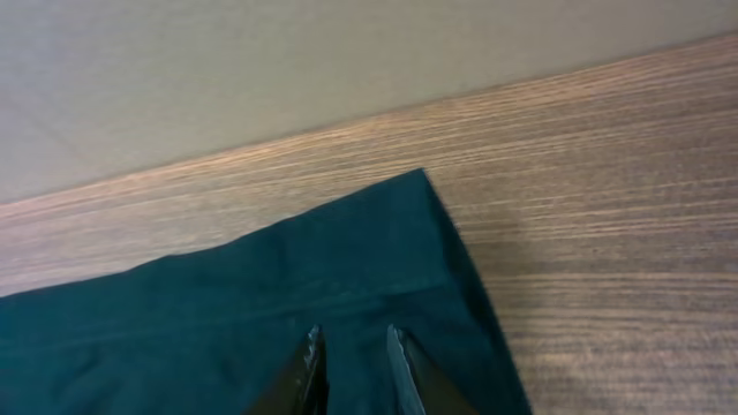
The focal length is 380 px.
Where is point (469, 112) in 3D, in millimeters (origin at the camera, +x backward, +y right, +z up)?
(-205, 57, 51)

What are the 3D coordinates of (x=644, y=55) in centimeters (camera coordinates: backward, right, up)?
(-18.3, 13.8, 7.4)

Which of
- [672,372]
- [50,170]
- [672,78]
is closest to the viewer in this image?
[672,372]

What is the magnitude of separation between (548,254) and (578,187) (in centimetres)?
3.6

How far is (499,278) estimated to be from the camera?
14.2 cm

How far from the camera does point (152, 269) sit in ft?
0.651

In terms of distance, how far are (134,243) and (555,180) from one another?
0.228 metres

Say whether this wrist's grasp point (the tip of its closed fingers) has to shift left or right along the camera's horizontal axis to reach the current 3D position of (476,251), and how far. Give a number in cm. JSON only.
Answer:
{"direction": "right", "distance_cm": 4.5}

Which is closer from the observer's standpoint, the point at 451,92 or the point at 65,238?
the point at 451,92

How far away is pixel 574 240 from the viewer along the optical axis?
14.3 centimetres

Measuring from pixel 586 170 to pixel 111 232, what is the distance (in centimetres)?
26.6

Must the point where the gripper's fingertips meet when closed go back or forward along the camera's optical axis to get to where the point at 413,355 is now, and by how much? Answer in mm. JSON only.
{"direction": "back", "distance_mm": 21}

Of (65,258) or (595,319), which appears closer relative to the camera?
(595,319)

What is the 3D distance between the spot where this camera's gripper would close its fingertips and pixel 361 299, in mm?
60

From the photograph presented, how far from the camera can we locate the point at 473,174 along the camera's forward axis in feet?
0.582

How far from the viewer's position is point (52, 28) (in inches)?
7.19

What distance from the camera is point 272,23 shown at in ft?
0.580

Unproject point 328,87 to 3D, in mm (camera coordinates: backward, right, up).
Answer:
(-203, -20, 65)

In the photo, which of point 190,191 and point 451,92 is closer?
point 451,92

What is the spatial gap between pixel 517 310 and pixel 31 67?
0.269m

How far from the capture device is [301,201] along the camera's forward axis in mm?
200

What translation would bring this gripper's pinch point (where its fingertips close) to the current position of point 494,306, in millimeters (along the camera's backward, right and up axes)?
(-42, 47, -2)

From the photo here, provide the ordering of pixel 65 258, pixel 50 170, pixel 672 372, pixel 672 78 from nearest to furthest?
pixel 672 372
pixel 672 78
pixel 65 258
pixel 50 170

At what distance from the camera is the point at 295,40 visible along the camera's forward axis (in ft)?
0.602

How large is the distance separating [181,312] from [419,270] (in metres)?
0.114

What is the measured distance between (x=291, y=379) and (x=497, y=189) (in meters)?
0.132

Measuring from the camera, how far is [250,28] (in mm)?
179
